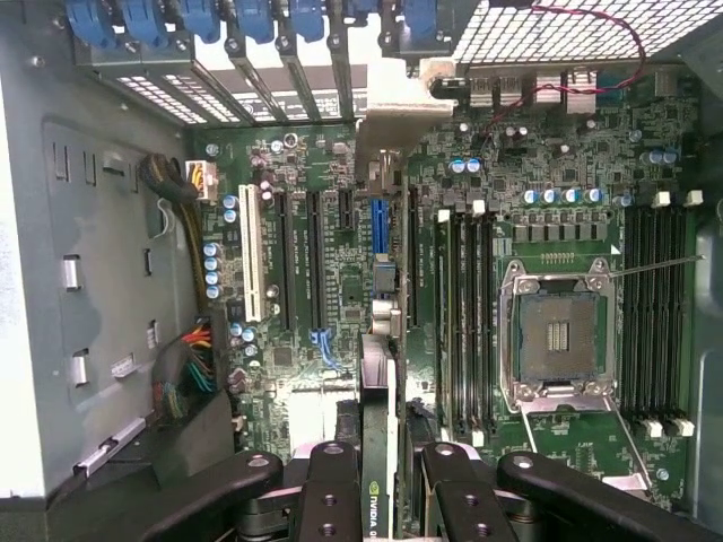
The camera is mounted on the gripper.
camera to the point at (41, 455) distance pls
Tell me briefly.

15.3 cm from the camera.

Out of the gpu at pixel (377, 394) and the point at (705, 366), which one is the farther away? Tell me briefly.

The point at (705, 366) is further.

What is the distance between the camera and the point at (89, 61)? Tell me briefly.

Depth: 17.6 cm.

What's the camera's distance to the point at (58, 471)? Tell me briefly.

16.1 cm or so.

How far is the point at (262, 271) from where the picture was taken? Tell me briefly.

28.9 cm.

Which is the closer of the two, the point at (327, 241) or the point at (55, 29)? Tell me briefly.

The point at (55, 29) is the nearer one.

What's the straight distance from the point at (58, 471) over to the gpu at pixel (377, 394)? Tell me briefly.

I'd say 12.5 cm.

